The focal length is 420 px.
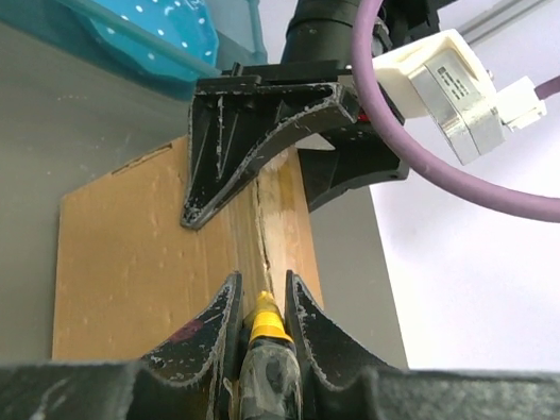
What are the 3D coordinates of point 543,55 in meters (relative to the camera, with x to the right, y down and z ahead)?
(0.413, -0.241, 0.659)

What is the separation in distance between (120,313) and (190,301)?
0.058 m

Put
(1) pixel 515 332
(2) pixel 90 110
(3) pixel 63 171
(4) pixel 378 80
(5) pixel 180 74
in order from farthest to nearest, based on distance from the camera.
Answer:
(1) pixel 515 332 → (5) pixel 180 74 → (2) pixel 90 110 → (3) pixel 63 171 → (4) pixel 378 80

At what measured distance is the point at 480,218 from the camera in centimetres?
67.2

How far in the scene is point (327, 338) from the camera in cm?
9.7

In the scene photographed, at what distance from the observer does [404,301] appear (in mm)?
717

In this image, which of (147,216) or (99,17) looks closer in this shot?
(147,216)

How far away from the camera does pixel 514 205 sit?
11.4 cm

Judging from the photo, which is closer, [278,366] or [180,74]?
[278,366]

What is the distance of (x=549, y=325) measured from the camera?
1.896 ft

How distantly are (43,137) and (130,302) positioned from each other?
18.9 centimetres

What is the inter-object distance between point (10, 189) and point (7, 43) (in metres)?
0.136

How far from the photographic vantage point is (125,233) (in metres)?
0.270

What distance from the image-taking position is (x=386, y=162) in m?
0.262

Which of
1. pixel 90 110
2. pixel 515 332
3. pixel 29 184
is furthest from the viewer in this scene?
pixel 515 332

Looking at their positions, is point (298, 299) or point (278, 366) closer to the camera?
point (278, 366)

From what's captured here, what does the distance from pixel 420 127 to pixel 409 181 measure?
10.4 cm

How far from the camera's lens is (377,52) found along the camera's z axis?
25.2cm

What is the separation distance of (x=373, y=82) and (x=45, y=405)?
13.2cm

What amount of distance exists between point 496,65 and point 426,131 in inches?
5.93

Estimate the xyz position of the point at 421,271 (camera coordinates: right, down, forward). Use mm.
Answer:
(245, 107, 719)

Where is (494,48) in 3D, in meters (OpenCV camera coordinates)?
(0.363, -0.273, 0.711)

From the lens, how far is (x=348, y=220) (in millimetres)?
685
